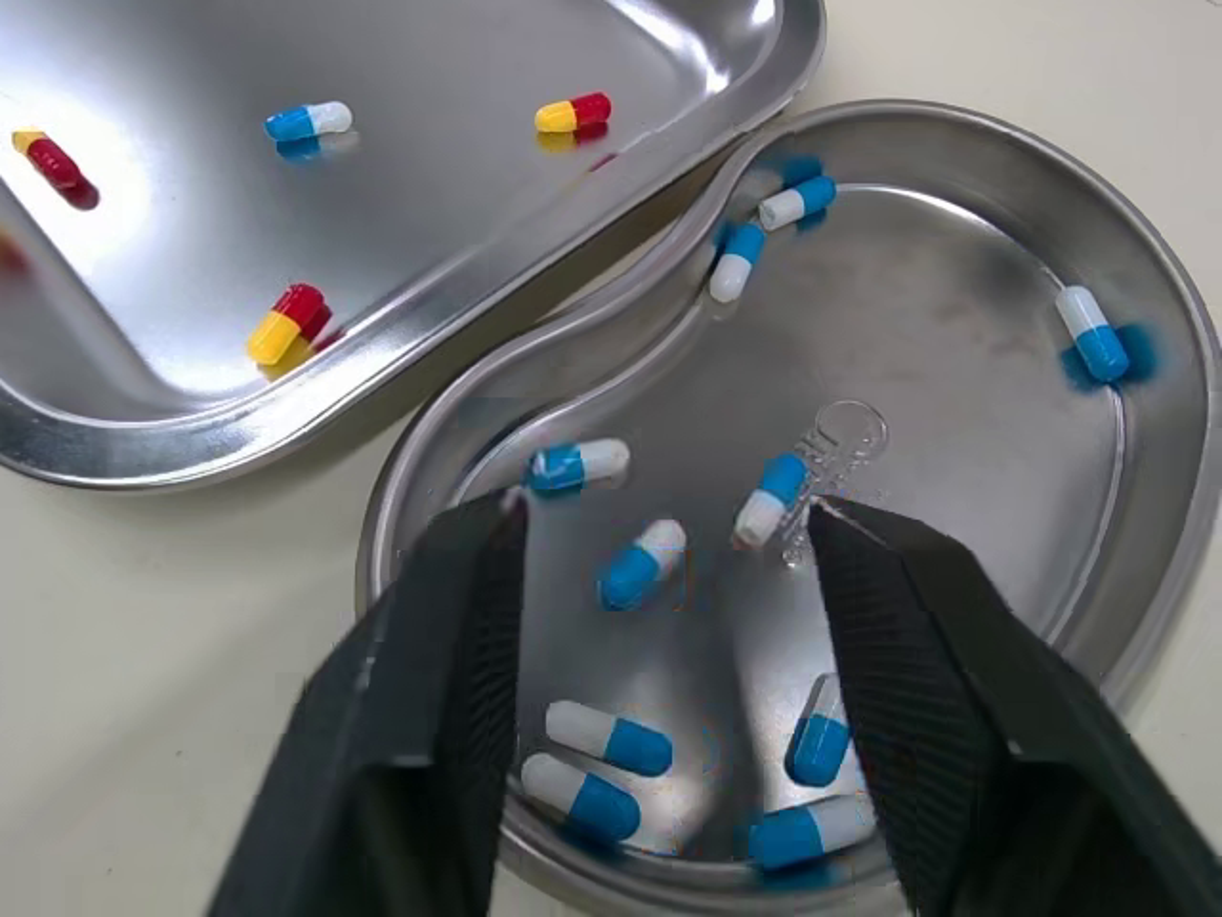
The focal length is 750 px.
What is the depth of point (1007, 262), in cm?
17.8
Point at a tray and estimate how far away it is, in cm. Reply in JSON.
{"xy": [134, 386], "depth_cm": 15.7}
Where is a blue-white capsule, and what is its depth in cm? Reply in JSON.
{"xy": [778, 488], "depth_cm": 14.7}
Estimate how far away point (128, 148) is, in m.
0.19
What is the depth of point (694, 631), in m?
0.14
